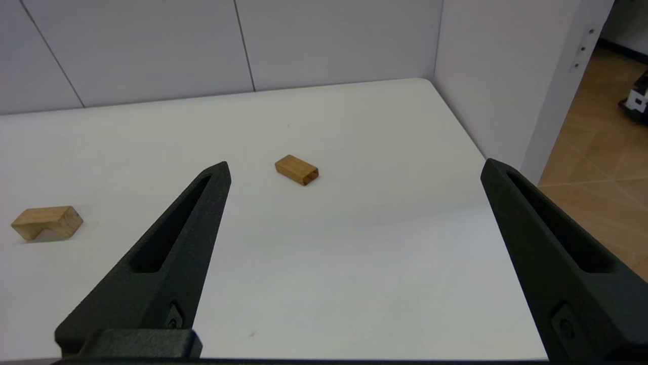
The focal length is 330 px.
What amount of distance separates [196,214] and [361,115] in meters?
0.49

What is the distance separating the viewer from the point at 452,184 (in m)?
0.40

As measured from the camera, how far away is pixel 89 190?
18.11 inches

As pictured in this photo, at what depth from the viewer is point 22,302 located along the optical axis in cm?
32.1

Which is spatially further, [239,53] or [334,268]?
[239,53]

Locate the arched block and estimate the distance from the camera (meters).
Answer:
(47,221), 0.367 meters

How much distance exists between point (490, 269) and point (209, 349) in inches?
10.21

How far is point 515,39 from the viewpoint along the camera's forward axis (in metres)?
0.35

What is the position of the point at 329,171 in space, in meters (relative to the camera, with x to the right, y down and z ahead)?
(0.006, -0.019, 0.444)

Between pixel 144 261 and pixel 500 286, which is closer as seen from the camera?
pixel 144 261

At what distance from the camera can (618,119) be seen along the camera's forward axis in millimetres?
2003

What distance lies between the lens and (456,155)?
1.471 feet

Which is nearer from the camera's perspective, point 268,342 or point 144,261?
point 144,261

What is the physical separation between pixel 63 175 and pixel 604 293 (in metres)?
0.63

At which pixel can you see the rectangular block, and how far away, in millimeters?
(296,169), 430 millimeters

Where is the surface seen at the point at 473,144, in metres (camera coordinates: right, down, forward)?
(0.209, -0.057, 0.462)

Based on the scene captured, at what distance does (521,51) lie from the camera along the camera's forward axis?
0.34 meters

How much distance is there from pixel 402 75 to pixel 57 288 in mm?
636

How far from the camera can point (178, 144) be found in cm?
53.7
